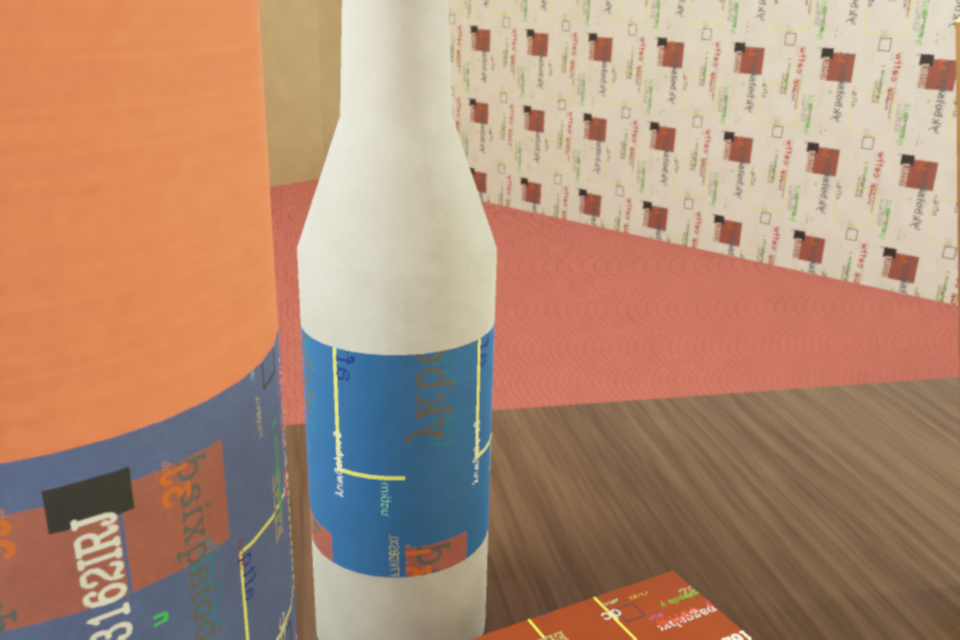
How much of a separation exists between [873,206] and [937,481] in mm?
2546

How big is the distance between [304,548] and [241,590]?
21.8 centimetres

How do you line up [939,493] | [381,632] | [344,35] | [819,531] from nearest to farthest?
[344,35] → [381,632] → [819,531] → [939,493]

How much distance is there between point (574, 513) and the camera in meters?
0.39

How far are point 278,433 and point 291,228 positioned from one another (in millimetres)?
3210

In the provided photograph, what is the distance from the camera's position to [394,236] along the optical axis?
0.799 ft

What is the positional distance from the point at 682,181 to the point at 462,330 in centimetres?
299.9

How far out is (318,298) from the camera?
0.836ft

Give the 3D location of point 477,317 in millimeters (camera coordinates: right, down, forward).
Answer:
(-1, -1, 262)

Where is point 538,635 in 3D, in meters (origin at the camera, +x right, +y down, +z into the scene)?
(0.018, 0.097, 0.275)

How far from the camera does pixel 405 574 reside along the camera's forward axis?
0.912 ft

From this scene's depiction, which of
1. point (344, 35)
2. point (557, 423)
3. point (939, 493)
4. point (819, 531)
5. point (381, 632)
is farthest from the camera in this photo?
point (557, 423)

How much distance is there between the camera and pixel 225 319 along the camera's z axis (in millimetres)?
133

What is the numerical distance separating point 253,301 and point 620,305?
2.47 metres

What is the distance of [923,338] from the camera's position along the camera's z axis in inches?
93.74

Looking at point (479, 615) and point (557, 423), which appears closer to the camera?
point (479, 615)

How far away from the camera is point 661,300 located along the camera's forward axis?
2.62 meters

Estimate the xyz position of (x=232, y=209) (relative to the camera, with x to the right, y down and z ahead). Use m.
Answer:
(-0.036, -0.016, 0.131)

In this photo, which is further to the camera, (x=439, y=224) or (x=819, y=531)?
(x=819, y=531)

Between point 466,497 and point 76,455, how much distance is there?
17.3 cm

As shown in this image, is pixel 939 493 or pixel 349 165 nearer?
pixel 349 165

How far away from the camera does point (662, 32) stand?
3038mm

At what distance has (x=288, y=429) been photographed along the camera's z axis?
17.83 inches
